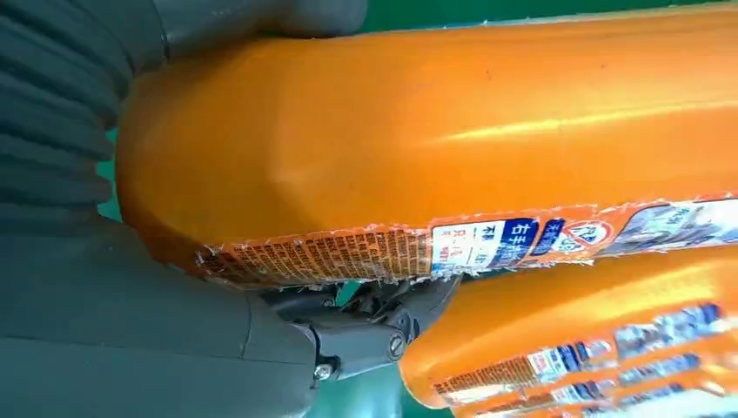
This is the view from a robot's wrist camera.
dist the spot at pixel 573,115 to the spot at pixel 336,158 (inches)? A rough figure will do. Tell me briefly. ~2 inches
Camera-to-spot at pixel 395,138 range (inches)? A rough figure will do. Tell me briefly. Looks like 4 inches.
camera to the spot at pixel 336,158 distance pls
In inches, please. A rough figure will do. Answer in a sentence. The spot at pixel 336,158 sits about 4 inches away.
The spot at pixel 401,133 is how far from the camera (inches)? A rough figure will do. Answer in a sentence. It's roughly 4 inches from the lens.
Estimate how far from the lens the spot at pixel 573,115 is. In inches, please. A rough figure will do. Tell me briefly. Close to 3 inches.
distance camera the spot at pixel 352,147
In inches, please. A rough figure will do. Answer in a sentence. The depth is 4 inches.
